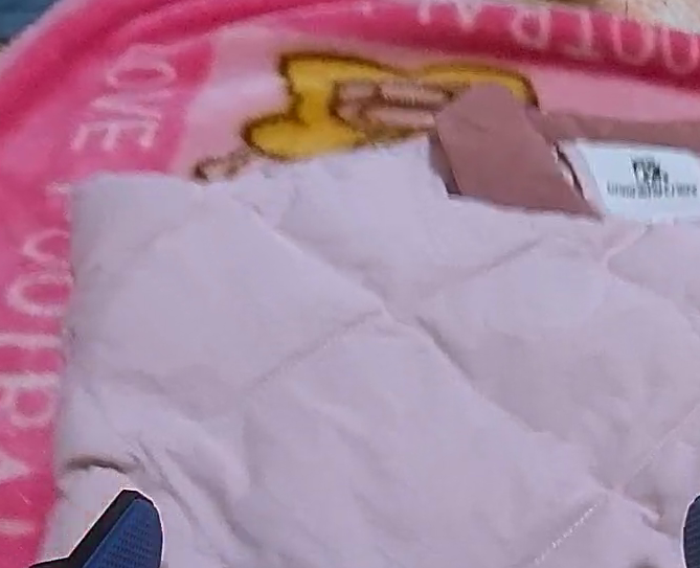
Of the two, the spot at (248, 2) and the spot at (72, 484), the farther is the spot at (248, 2).
Going straight from the spot at (481, 173) to the spot at (510, 448) covers 0.15 metres.
Ranking the spot at (421, 216) and the spot at (510, 448) by depth, the farther comes out as the spot at (421, 216).
Seen from the camera, of the spot at (95, 224) and the spot at (481, 173) the further one is the spot at (481, 173).
The distance between the lens and the spot at (202, 19) is 0.43 metres.
The distance separating the spot at (202, 19) and the spot at (72, 484) is roughly 0.37 metres.
